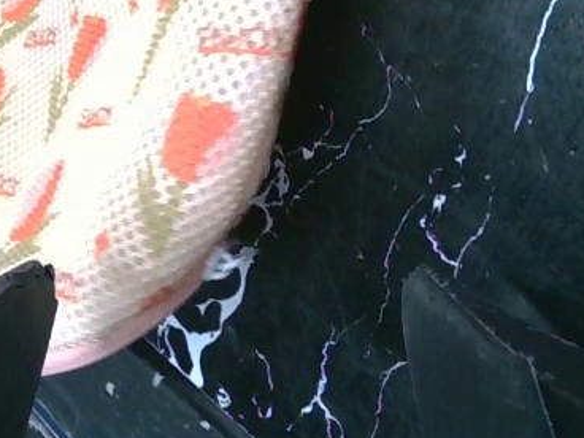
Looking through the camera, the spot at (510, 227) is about 177 mm away.
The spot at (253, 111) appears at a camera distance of 163 mm.
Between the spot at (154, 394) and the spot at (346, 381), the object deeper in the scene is the spot at (154, 394).
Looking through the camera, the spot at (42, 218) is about 197 mm away.
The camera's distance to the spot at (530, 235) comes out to 174 mm.
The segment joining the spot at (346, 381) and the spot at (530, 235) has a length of 72 mm.
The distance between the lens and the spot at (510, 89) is 173 mm.
